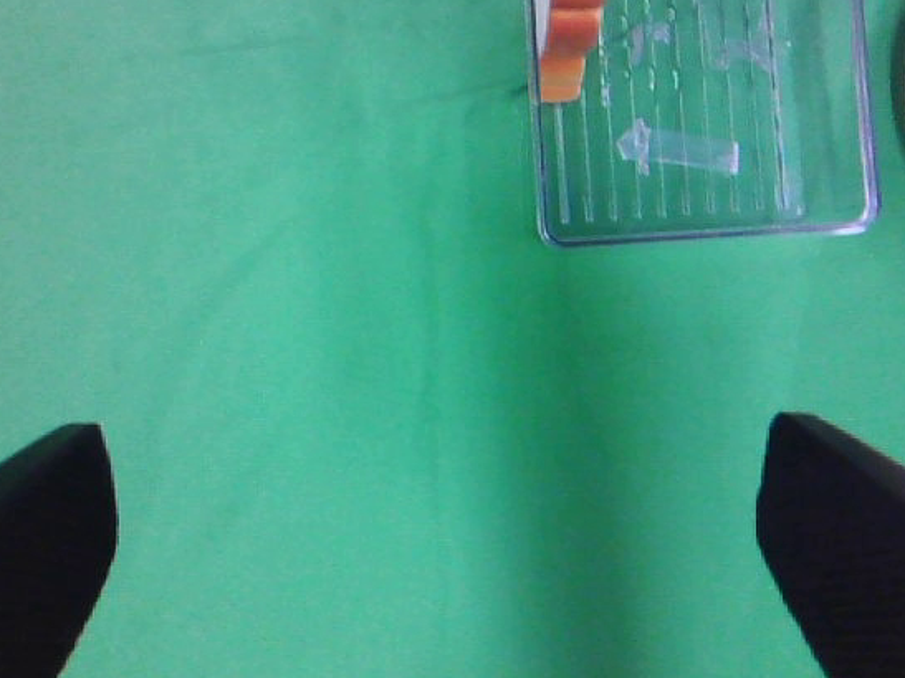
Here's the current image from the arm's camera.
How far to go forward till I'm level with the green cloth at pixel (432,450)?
Approximately 21.7cm
